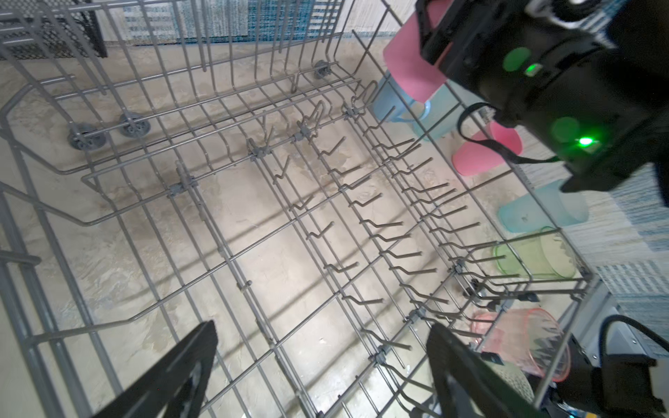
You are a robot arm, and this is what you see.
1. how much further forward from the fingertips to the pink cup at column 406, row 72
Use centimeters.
22.7 centimeters in the pointing direction.
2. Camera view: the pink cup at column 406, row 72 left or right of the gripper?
For the pink cup at column 406, row 72, it's right.
